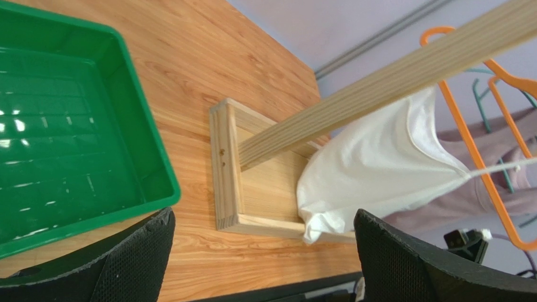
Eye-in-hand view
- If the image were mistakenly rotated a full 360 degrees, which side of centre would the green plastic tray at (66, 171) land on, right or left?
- Left.
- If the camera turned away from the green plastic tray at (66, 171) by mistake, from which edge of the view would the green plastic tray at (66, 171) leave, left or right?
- Left.
